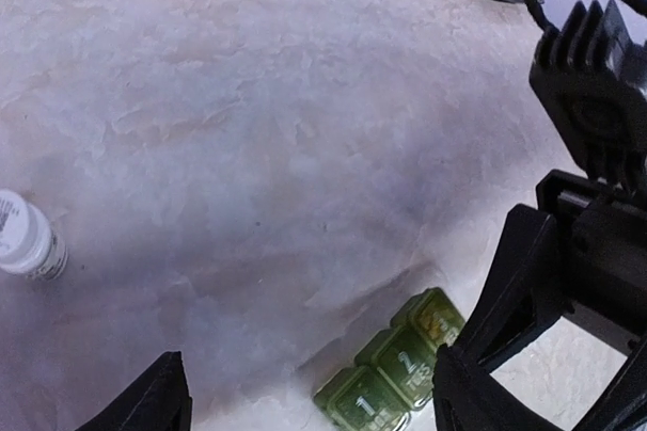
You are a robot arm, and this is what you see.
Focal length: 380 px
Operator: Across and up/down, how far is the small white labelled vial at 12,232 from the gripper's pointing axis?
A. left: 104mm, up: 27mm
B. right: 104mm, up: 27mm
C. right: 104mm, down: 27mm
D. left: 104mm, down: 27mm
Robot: A. left: 104mm, up: 27mm
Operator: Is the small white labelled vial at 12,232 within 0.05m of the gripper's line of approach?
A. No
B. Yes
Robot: A. No
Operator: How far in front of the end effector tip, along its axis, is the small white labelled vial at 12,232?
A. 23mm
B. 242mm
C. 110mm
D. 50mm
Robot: A. 23mm
